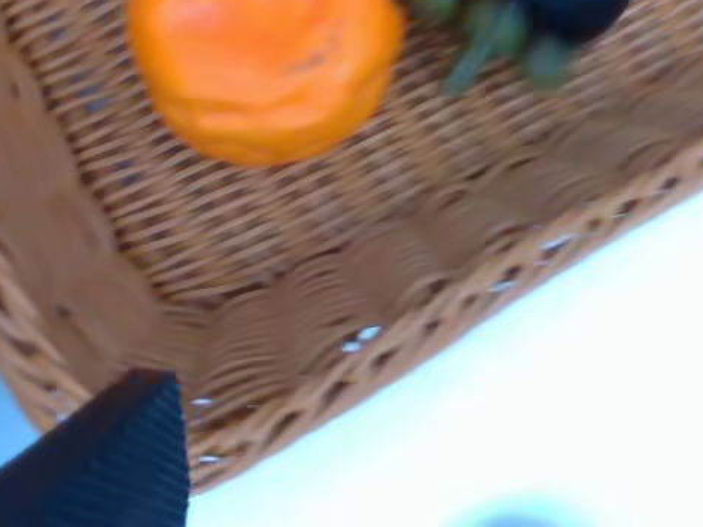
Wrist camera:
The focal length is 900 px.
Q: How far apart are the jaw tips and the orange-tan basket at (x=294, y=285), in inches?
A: 6.4
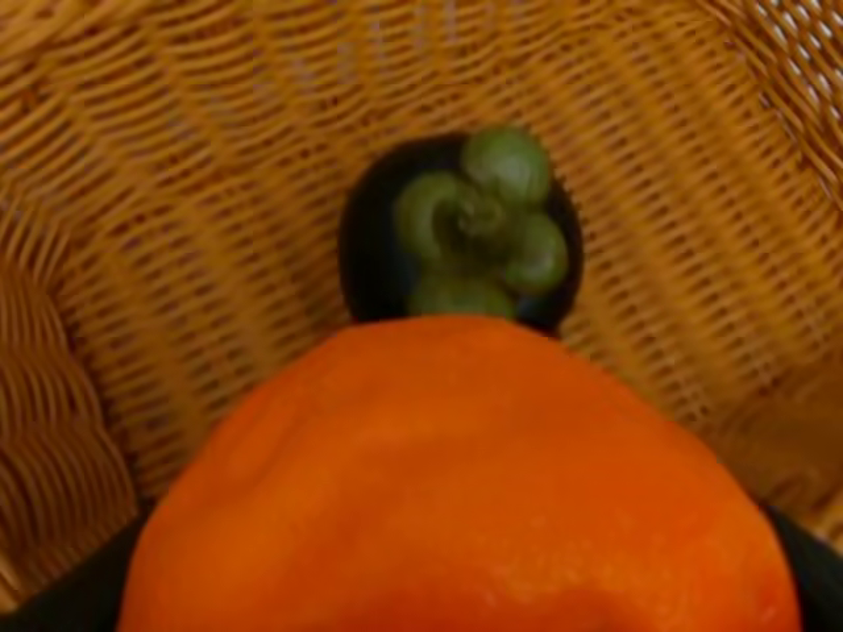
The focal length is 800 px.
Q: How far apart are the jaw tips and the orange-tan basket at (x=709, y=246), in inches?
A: 6.2
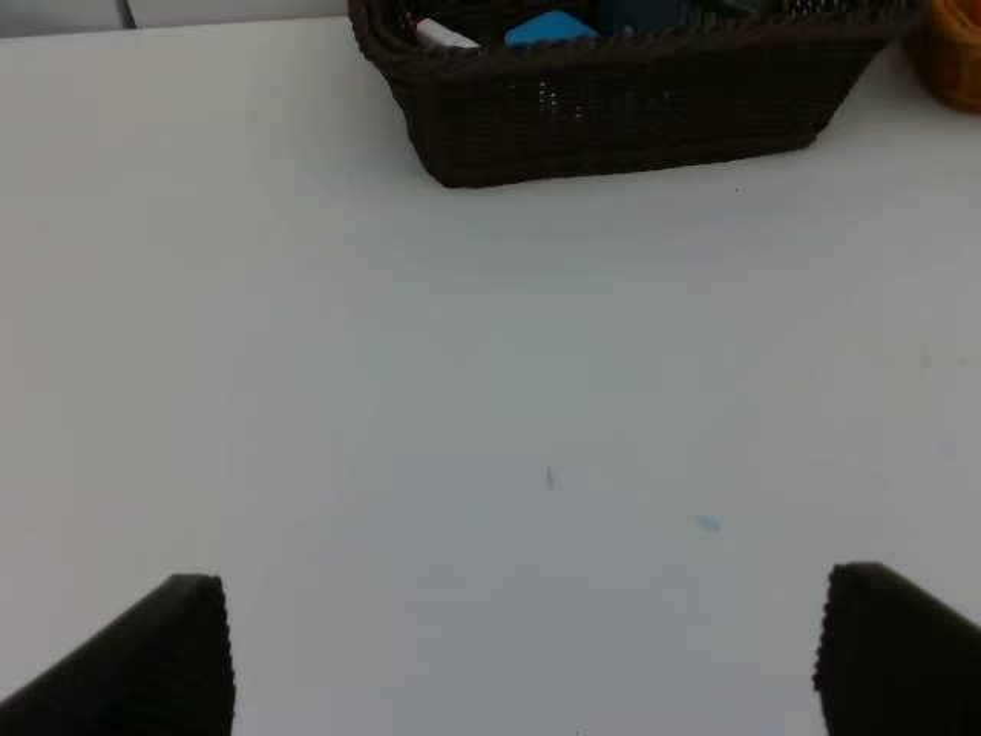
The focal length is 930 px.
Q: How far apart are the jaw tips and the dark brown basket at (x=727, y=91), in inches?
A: 16.1
